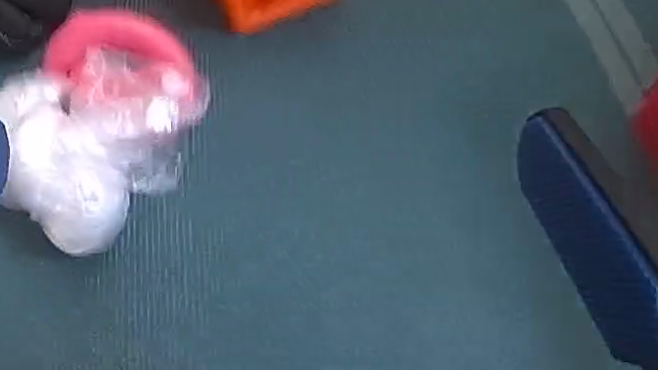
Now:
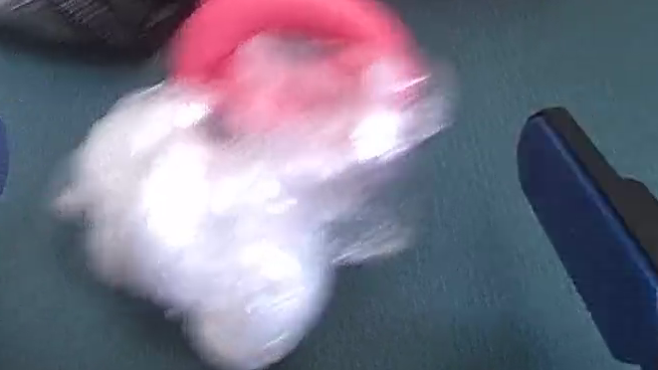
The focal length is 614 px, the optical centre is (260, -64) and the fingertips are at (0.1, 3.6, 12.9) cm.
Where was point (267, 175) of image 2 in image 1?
[95, 132]
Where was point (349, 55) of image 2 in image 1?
[155, 67]
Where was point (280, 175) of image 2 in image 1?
[102, 134]
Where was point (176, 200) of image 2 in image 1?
[39, 143]
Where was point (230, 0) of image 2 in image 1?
[83, 24]
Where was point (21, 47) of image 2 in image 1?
out of view
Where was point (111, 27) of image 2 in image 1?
[1, 34]
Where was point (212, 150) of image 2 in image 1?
[63, 115]
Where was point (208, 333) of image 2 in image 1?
[57, 226]
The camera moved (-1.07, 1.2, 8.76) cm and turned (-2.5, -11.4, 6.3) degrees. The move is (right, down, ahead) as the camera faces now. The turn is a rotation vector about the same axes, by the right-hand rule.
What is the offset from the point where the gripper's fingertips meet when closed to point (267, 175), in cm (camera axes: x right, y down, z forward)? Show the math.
Same point in image 1: (95, 132)
Lens distortion: too large to triangulate
Depth by eye ≈ 13.2 cm
Right of the camera ≈ 0.2 cm
Down from the camera ≈ 5.4 cm
Offset = (right, down, depth) - fingertips = (0.2, 5.4, 13.2) - (0.1, 3.6, 12.9) = (0.1, 1.8, 0.3) cm
Between the fingers? maybe
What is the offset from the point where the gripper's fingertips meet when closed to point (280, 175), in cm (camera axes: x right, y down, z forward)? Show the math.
Same point in image 1: (102, 134)
Lens distortion: too large to triangulate
Depth by eye ≈ 13.2 cm
Right of the camera ≈ 0.4 cm
Down from the camera ≈ 5.4 cm
Offset = (right, down, depth) - fingertips = (0.4, 5.4, 13.2) - (0.1, 3.6, 12.9) = (0.3, 1.8, 0.3) cm
Between the fingers? no
